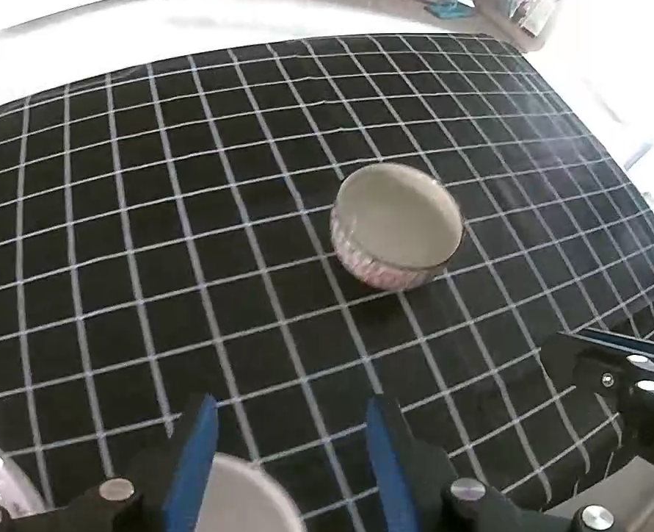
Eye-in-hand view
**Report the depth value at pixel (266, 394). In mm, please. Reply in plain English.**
It's about 315 millimetres away.

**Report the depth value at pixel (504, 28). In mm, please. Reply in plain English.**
It's about 1730 millimetres away.

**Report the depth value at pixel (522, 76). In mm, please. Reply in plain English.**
It's about 630 millimetres away.

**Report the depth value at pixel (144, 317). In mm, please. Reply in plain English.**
It's about 326 millimetres away.

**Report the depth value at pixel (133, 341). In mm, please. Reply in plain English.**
It's about 314 millimetres away.

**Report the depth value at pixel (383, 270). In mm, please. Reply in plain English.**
It's about 327 millimetres away.

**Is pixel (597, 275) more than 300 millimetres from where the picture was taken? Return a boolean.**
true

